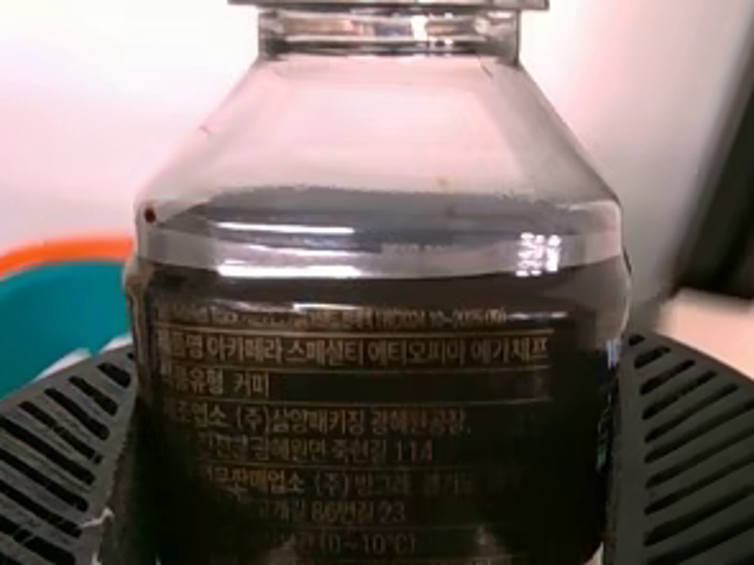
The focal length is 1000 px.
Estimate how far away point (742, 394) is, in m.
0.12
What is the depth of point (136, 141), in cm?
55.0
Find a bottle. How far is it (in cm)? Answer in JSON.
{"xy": [382, 269], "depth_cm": 9.7}
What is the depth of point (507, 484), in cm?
10.4
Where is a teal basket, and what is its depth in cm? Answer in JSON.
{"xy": [39, 315], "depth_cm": 41.0}
